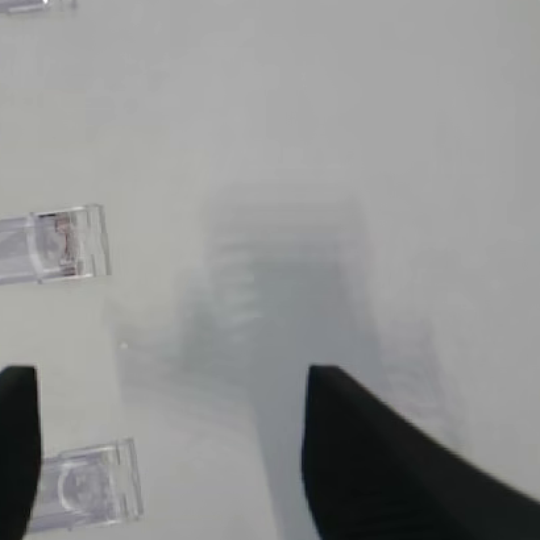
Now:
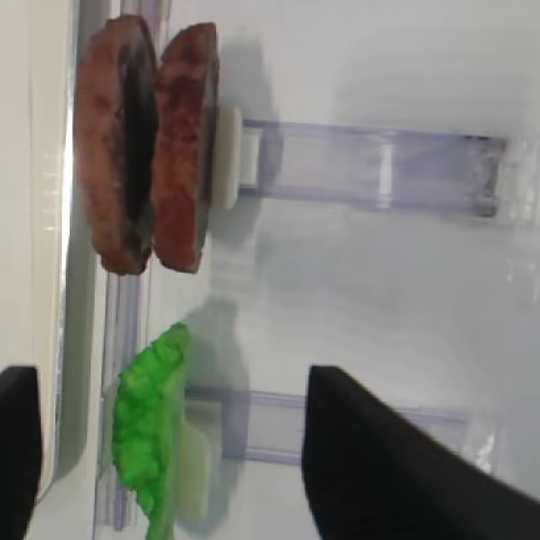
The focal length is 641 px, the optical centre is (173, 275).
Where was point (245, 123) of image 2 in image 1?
out of view
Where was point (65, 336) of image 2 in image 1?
out of view
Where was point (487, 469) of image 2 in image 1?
[135, 493]
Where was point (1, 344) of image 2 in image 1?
out of view
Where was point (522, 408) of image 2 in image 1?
[147, 429]
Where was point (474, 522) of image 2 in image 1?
on the gripper
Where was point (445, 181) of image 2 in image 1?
[33, 254]
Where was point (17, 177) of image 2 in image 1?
out of view
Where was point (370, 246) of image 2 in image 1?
out of view
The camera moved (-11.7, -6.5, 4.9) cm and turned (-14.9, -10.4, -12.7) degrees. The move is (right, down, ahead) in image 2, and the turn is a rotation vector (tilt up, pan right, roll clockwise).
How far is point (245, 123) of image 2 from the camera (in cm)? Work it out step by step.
Match in image 1: out of view, so can't triangulate
Depth by eye ≈ 28.5 cm
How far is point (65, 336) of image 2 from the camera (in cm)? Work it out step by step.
Match in image 1: out of view, so can't triangulate
Depth by eye ≈ 30.9 cm
